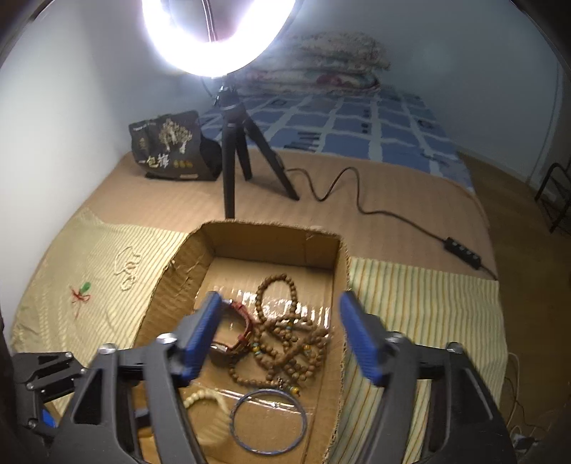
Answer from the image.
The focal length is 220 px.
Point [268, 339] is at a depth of 20 centimeters.
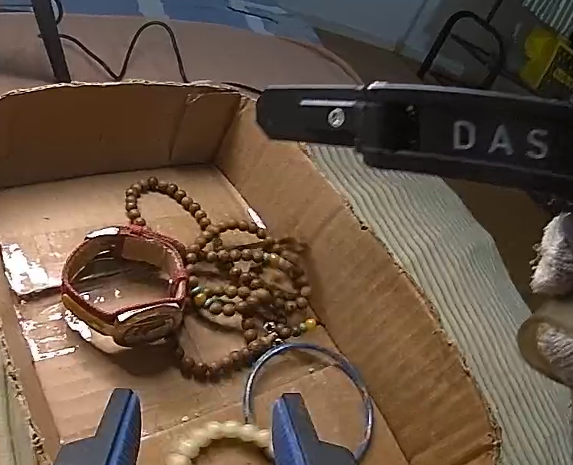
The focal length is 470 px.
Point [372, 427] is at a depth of 22 centimeters.
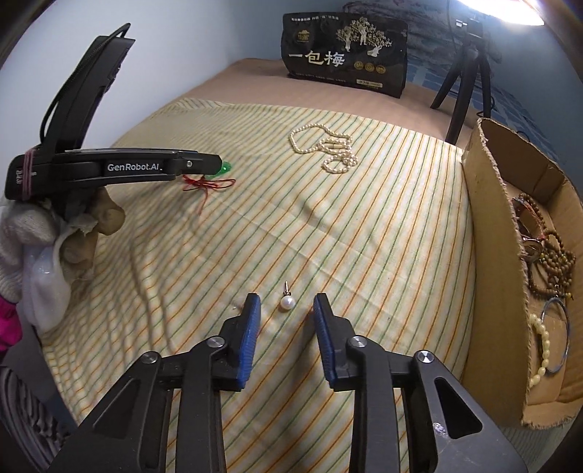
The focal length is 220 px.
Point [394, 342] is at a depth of 11 centimeters.
